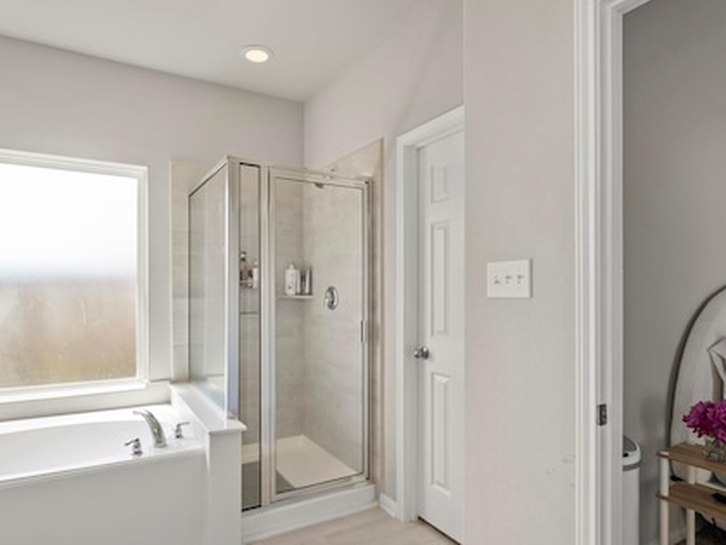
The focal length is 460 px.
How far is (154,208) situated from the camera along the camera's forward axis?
3.00 metres

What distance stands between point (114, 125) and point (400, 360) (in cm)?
231

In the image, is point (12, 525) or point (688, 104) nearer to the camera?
point (12, 525)

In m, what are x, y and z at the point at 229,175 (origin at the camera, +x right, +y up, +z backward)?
(-0.72, 0.51, -2.41)

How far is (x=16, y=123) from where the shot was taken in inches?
102

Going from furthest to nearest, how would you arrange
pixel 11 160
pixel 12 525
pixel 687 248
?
pixel 11 160, pixel 687 248, pixel 12 525

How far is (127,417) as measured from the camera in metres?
2.63

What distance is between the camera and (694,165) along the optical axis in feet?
7.38

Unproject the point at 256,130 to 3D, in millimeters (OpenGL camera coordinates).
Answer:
(-793, 1031, -3372)

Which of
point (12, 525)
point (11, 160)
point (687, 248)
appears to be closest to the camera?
point (12, 525)

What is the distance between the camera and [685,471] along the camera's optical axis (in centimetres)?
207

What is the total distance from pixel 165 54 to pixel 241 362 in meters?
1.95

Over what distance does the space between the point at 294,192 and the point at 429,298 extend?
96cm

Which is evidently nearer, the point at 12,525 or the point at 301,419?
the point at 12,525

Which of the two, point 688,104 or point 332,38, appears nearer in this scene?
point 688,104

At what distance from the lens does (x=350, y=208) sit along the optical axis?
2.77m

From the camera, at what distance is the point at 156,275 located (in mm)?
2978

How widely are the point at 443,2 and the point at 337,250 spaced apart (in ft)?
4.43

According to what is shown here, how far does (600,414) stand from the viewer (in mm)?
1254

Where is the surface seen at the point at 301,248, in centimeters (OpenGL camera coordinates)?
(-37, 13, -265)

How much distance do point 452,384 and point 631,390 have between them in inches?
30.2

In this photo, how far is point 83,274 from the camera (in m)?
2.87

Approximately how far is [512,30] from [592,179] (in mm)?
587
